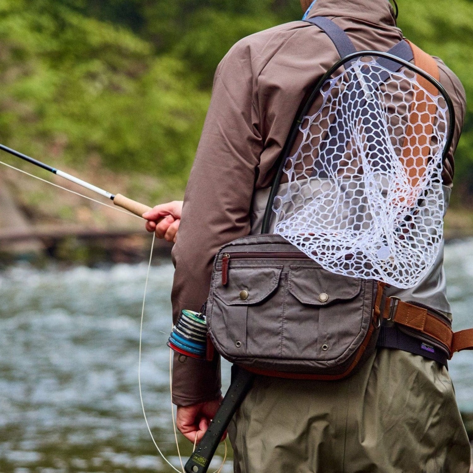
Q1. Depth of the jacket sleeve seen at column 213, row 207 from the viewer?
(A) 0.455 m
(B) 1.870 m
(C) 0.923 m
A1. B

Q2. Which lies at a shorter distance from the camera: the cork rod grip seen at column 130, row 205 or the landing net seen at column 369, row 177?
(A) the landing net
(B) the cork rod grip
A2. A

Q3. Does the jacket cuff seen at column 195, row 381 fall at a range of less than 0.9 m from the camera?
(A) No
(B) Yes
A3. A

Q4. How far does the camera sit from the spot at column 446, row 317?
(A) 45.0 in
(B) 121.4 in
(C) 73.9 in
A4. C

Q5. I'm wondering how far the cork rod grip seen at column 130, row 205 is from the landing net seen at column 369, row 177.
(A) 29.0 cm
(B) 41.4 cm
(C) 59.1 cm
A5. C

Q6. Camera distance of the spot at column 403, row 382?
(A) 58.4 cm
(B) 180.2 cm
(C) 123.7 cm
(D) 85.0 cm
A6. B

